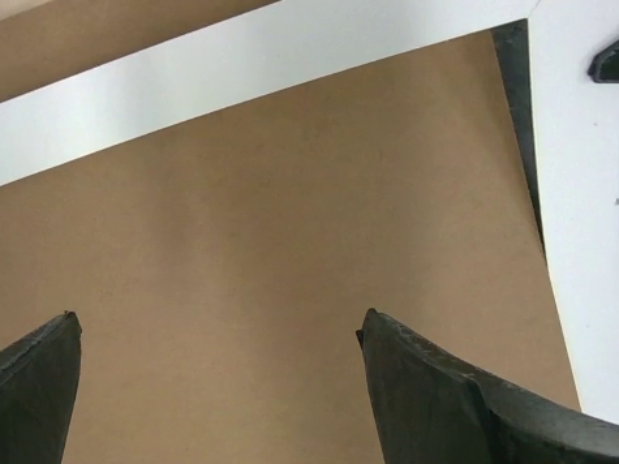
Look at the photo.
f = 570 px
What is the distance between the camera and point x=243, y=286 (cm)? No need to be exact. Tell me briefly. Its depth is about 30 centimetres.
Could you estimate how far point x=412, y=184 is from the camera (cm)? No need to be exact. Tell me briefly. I'd estimate 31 centimetres.
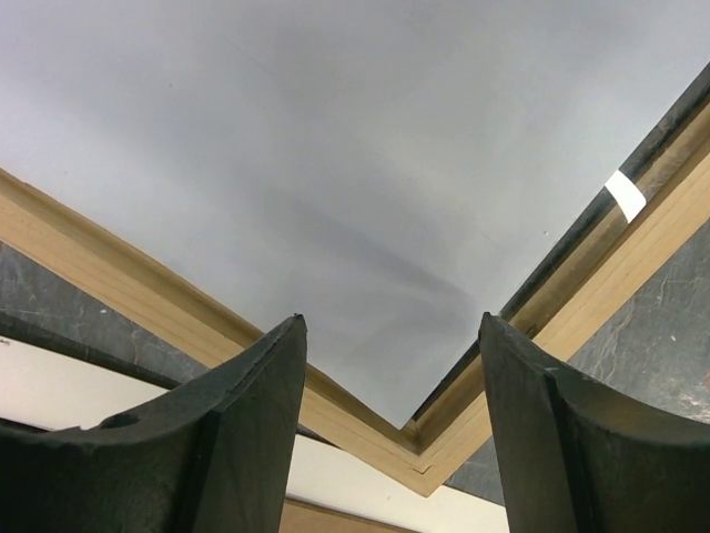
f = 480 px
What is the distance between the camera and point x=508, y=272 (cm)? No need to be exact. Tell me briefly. Its depth is about 17 centimetres.
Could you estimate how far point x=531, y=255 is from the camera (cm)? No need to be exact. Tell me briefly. I'd estimate 16 centimetres.
